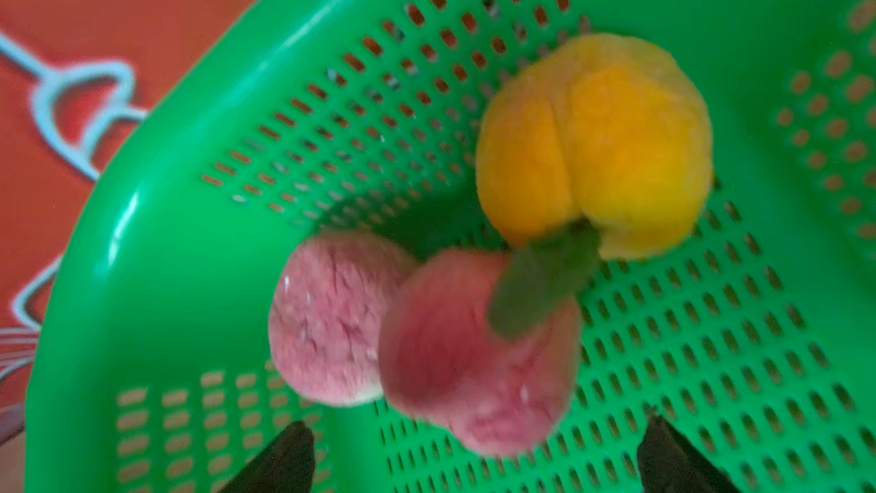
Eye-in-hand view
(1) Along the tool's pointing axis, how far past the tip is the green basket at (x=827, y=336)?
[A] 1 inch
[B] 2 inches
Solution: A
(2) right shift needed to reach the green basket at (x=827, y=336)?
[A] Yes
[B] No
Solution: A
